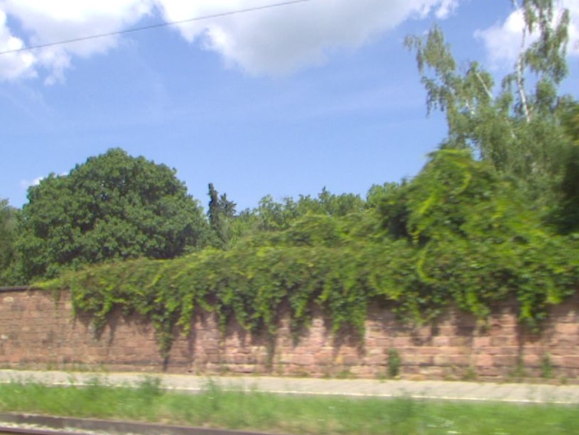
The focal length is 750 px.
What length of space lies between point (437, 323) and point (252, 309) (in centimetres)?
386

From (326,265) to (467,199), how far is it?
2.94 metres

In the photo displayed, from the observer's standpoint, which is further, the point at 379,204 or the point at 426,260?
the point at 379,204

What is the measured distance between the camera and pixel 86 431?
9.98m

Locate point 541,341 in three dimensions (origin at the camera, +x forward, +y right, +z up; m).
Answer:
(13.57, 4.43, -2.12)

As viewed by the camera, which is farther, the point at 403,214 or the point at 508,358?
the point at 403,214

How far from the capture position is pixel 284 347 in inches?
612

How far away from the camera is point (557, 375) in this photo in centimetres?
1336

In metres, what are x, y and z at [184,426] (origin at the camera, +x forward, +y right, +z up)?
(9.46, -1.37, -2.59)

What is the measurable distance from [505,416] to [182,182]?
70441 mm

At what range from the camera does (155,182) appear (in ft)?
234

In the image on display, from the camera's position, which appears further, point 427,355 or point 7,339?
point 7,339

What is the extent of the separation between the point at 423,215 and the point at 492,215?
1255mm

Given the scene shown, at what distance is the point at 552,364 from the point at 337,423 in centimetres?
612

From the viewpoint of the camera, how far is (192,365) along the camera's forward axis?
1629 centimetres

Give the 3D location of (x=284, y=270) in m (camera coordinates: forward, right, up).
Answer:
(15.41, -0.12, -1.05)

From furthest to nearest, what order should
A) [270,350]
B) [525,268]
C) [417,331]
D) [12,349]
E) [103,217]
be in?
[103,217] > [12,349] > [270,350] > [417,331] > [525,268]

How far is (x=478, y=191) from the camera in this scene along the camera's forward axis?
49.3 feet

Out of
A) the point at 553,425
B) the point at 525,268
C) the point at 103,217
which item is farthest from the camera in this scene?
the point at 103,217

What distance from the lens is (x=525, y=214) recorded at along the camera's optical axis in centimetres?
1506

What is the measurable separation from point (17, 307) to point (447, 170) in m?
11.4

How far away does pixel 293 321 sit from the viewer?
15.4 metres

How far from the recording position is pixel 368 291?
48.5ft
